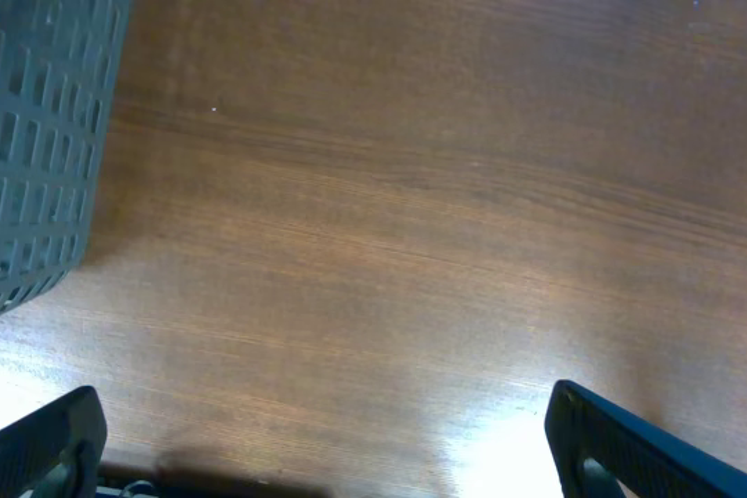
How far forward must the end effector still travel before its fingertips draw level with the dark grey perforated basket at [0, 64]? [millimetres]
About 174 millimetres
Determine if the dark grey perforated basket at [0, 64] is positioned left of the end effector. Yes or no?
Yes
